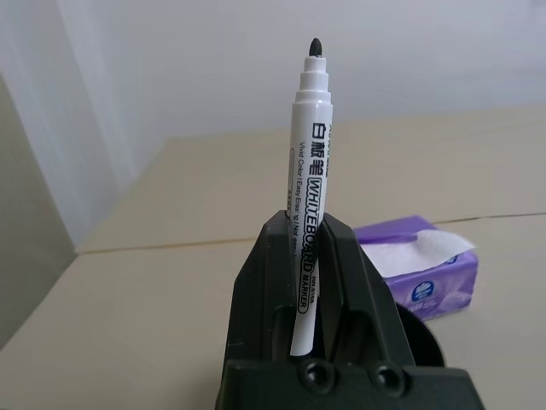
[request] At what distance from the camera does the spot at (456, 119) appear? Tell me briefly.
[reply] That's 77.3cm.
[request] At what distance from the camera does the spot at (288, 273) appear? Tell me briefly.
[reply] That's 8.9cm.
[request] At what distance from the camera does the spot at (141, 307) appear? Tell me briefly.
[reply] That's 37.8cm.
